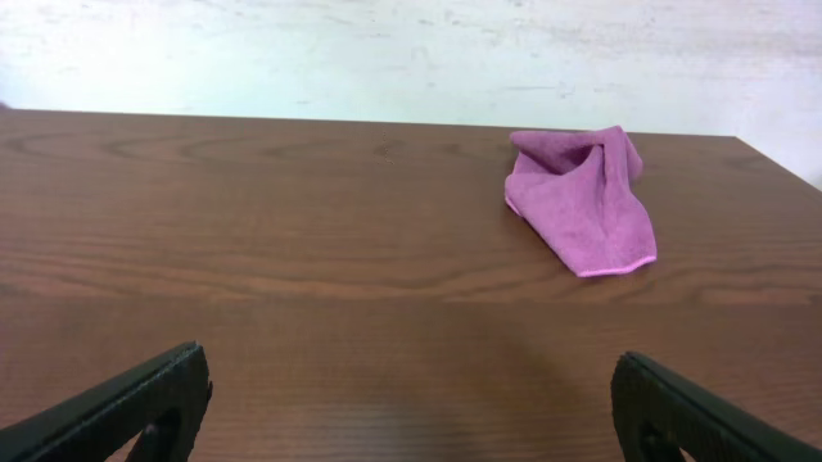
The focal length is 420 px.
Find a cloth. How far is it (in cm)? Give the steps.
Pixel: (569, 194)
Edges: (510, 207), (635, 197)
Size in the image = sqrt((635 - 510)**2 + (207 - 197)**2) = 125 px
True size ~ 11.6 cm
Depth = focal length * true size / size in the image = 420 * 11.6 / 125 = 39.0 cm
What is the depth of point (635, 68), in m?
0.585
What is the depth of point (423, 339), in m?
0.302
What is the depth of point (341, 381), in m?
0.271
